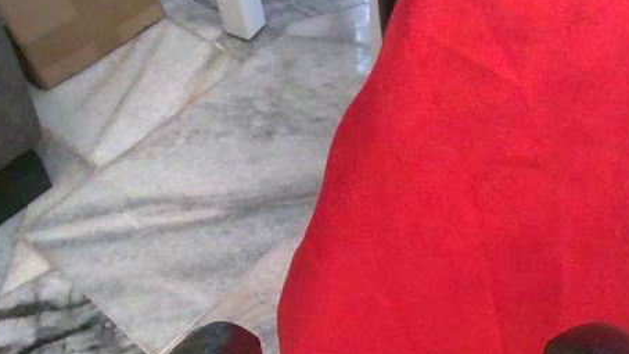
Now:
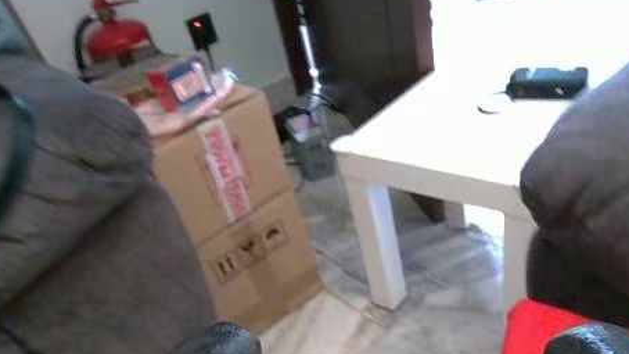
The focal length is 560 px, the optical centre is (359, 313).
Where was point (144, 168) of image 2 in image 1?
out of view
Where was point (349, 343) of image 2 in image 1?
[196, 77]
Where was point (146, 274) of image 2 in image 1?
out of view
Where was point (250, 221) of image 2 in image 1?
out of view
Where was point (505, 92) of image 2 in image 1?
out of view
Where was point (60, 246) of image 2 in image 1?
out of view
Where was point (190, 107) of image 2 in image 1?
out of view
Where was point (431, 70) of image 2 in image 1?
out of view
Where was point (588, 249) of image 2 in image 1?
out of view
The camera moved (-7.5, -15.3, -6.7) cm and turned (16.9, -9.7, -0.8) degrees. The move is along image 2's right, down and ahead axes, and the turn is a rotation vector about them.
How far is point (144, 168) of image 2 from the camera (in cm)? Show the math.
In image 1: out of view, so can't triangulate
Depth by eye ≈ 60.1 cm
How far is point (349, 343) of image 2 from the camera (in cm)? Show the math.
In image 1: (196, 77)
Lens distortion: small
Without the rotation = (196, 77) rotated by (-16.9, 9.7, 0.8) degrees = (305, 258)
Disparity in y = 258 - 343 = -85 px
Pixels from centre = 258 - 313 = -55 px
Depth = (focal length · move down - pixels from centre · move ahead) / disparity = (560 · (-15.3) - (-55) · (-6.7)) / (-85) = (-8568 - 368.5) / (-85) = -8936.5 / (-85) = 105.1 cm
